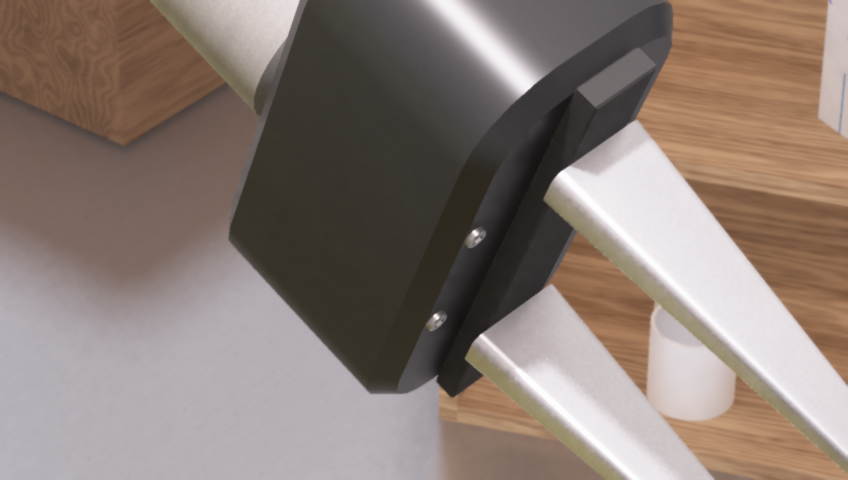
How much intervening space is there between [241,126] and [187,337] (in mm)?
350

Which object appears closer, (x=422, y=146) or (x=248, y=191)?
(x=422, y=146)

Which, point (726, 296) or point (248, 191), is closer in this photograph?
point (726, 296)

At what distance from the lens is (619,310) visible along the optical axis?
2719 millimetres

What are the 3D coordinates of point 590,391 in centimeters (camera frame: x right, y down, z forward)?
(3.6, 3.3, 66.3)

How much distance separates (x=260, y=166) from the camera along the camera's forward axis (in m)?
0.66

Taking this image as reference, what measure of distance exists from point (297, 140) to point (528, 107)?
0.07 meters

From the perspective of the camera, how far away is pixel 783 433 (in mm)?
2575

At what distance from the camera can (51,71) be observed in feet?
9.77

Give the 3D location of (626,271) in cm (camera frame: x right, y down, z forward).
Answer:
(4.0, 0.6, 61.1)

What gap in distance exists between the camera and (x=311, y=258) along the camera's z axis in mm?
661

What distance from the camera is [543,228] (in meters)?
0.63

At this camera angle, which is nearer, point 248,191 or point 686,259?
point 686,259

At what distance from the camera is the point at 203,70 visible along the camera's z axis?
3.02 meters

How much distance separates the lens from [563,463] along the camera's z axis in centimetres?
256.6

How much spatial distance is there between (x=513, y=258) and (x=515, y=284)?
0.038 ft

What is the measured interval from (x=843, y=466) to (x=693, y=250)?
0.169ft

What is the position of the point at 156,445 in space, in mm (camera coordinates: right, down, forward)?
(-224, 172, 2584)

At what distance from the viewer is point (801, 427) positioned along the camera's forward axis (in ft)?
1.97

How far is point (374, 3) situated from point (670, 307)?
83mm

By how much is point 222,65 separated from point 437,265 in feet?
0.22
